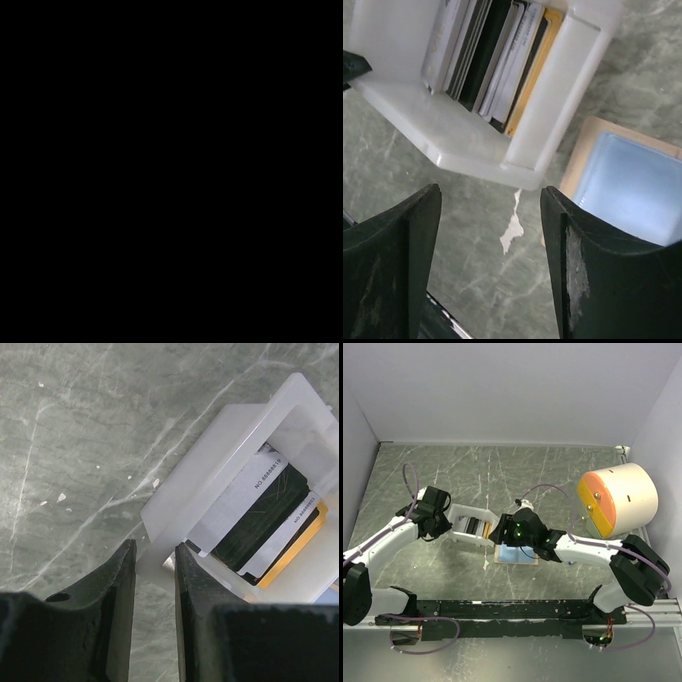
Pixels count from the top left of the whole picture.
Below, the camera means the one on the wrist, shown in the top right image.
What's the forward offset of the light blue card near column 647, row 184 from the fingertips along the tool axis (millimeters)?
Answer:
Estimated 14 millimeters.
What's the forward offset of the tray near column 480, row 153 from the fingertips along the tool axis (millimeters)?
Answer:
Estimated 37 millimeters.
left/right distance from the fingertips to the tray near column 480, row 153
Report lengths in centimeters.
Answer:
1.0 centimeters left, roughly.
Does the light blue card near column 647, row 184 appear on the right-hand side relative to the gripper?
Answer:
yes
